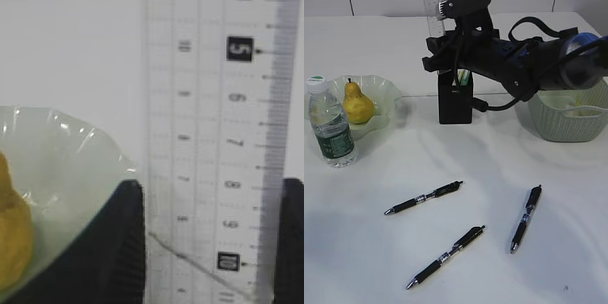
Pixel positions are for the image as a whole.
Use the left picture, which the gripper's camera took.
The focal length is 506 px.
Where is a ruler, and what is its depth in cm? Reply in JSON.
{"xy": [225, 97], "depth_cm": 9.9}
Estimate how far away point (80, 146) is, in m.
0.388
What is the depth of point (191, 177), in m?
0.108
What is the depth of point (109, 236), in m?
0.091
